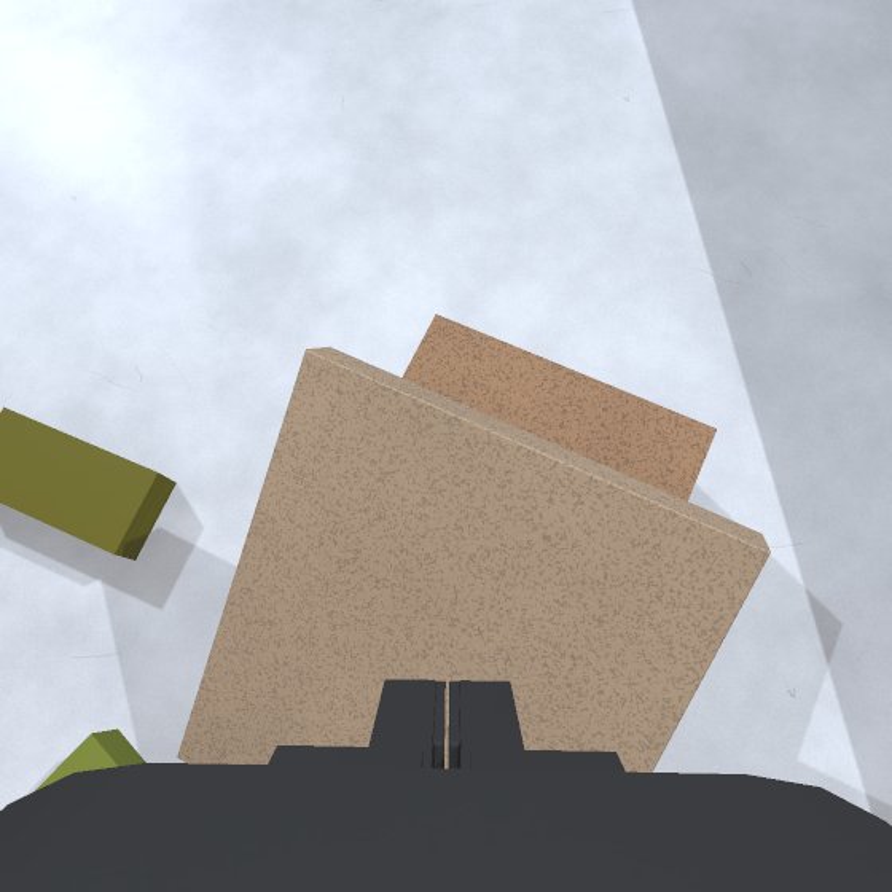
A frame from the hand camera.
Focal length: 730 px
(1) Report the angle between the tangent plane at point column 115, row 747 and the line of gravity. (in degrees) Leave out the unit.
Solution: 1
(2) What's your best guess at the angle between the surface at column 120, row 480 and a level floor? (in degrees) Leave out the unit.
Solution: 0
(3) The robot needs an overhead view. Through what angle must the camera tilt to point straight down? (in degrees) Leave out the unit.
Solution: 17
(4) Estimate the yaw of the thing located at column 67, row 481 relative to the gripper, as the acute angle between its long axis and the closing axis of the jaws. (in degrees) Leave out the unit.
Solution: 22
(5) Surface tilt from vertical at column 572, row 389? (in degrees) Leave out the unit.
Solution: 90
